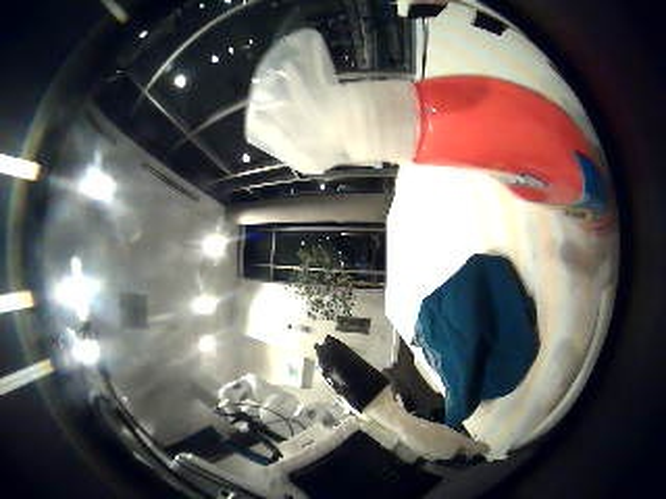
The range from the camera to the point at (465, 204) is 28 cm.
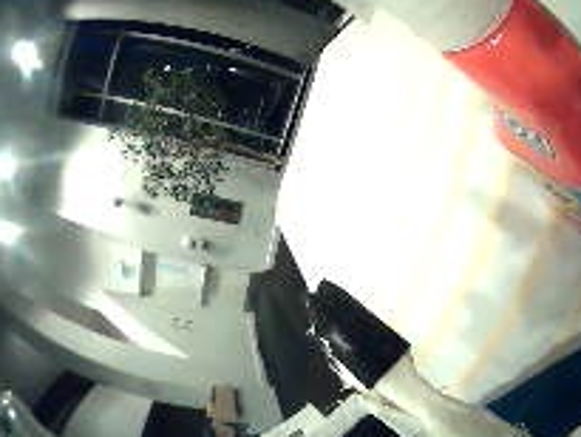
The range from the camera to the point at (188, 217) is 295 cm.
